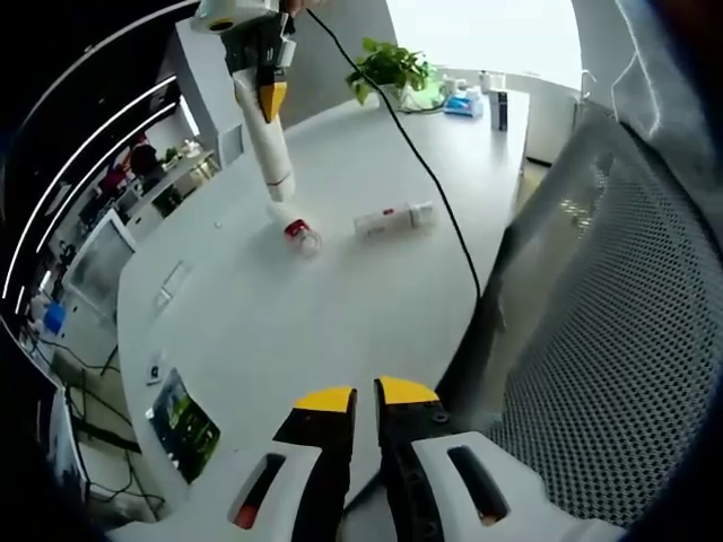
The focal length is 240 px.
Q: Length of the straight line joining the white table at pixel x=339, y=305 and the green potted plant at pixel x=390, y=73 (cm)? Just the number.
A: 97.8
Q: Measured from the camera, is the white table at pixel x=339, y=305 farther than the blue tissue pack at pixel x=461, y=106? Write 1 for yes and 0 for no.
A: 0
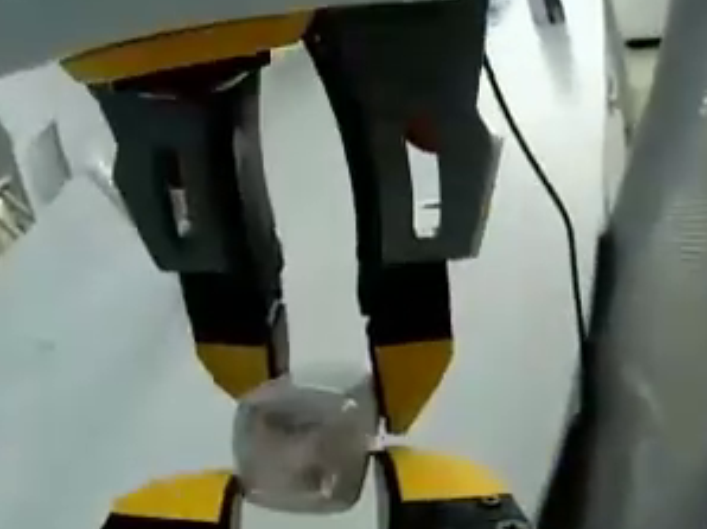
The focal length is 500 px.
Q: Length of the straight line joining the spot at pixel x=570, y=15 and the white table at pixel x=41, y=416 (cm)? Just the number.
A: 89.1
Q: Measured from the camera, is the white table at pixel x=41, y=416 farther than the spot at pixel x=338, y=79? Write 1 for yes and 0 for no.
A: 1
